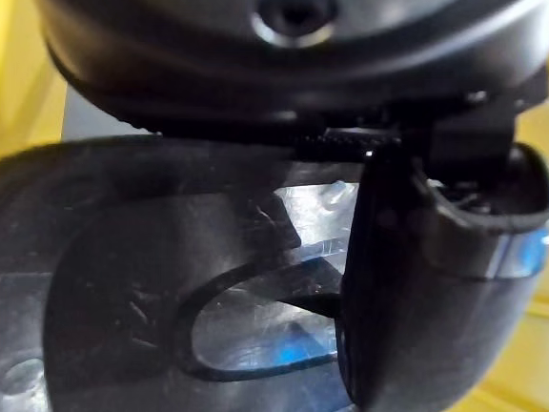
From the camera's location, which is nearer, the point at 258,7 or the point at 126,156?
the point at 258,7

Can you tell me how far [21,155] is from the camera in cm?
6.4

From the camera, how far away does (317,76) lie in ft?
0.17

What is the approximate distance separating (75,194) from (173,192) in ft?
0.07

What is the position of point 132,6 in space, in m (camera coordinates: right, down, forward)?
(-0.022, -0.030, 0.046)

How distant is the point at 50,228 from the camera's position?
0.07m

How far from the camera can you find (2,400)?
70 mm

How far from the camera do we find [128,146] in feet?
0.22

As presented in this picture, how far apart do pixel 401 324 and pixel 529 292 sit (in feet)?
0.08

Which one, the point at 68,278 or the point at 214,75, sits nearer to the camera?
the point at 214,75

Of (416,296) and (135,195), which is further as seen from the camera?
(135,195)

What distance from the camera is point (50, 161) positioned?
64 millimetres

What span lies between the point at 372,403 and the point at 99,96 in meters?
0.10

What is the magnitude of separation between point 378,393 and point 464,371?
0.86 inches

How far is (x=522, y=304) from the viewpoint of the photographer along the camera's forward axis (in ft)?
0.18

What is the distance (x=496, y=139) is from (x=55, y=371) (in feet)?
0.41

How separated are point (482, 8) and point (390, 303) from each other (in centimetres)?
5.3

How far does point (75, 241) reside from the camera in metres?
0.08

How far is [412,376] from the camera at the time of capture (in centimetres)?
6.4

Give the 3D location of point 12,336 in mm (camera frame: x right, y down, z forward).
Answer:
(-65, 32, 70)

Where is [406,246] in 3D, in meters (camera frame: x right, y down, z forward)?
(0.025, 0.008, 0.052)
